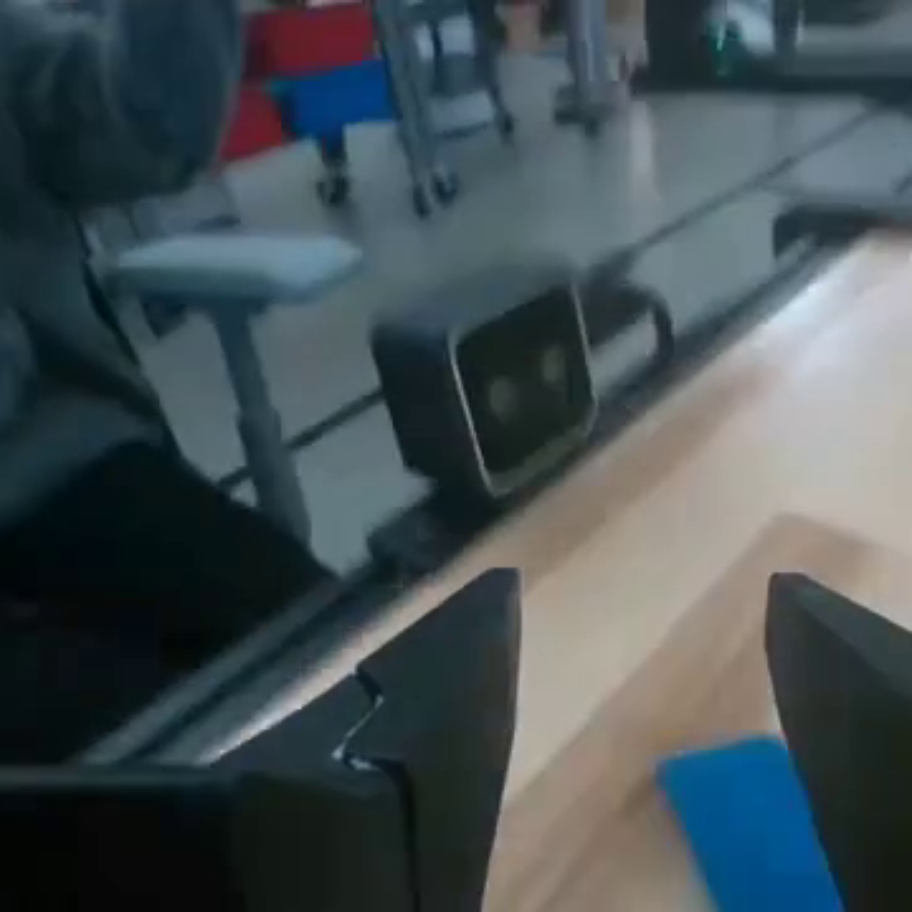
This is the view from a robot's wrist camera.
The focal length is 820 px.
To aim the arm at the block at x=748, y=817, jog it 0.7 in to the right and 1.7 in down.
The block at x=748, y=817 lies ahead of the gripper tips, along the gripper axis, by 0.2 in.
